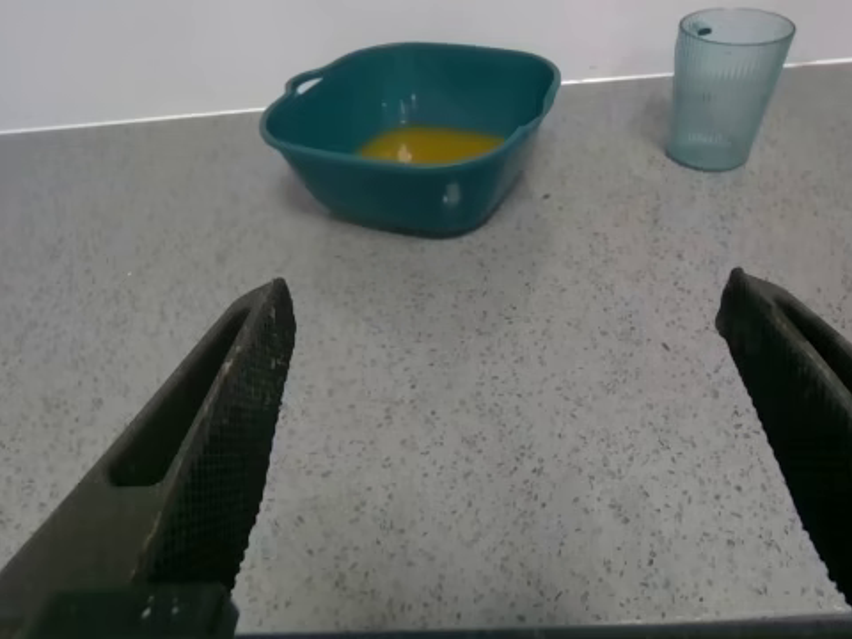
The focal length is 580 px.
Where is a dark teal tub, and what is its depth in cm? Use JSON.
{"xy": [481, 89], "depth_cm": 53.4}
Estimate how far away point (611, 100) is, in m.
0.598
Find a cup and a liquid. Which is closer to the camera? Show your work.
Cup: at (710, 130), depth ≈ 46.4 cm
Liquid: at (410, 144), depth ≈ 55.3 cm
Depths: 46.4 < 55.3
Closer: cup
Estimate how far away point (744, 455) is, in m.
0.297
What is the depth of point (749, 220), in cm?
43.6
